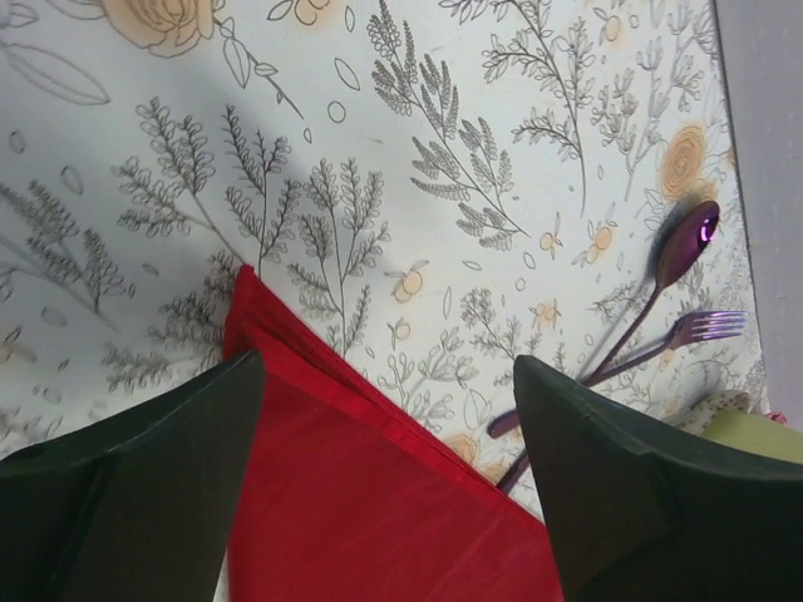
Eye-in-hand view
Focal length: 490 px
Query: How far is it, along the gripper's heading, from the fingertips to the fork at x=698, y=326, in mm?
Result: around 120 millimeters
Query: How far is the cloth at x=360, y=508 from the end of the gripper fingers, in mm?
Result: around 102 millimeters
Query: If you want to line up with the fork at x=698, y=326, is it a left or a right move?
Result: right
